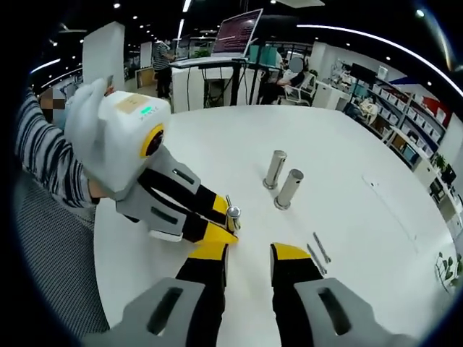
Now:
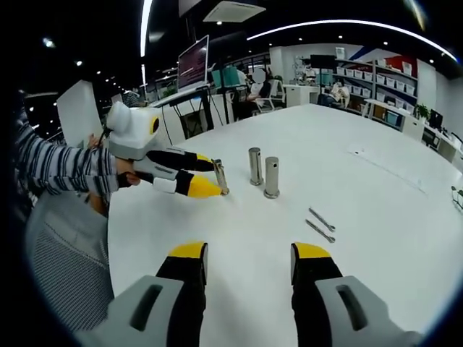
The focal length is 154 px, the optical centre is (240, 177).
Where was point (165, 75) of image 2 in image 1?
[202, 35]
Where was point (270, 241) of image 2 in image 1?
[267, 256]
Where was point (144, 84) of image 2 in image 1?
[178, 39]
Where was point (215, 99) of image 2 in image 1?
[247, 74]
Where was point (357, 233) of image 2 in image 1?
[346, 271]
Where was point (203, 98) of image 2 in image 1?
[235, 70]
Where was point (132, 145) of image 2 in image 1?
moved
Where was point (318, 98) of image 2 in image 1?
[346, 106]
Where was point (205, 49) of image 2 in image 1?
[253, 22]
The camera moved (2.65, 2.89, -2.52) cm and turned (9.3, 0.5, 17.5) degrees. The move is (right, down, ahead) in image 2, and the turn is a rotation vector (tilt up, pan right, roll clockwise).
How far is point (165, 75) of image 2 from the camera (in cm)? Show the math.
Same point in image 1: (202, 35)
Lens distortion: too large to triangulate
Depth by eye: about 382.4 cm
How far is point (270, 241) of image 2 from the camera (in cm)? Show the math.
Same point in image 1: (267, 256)
Lens distortion: too large to triangulate
Depth by eye: about 17.9 cm
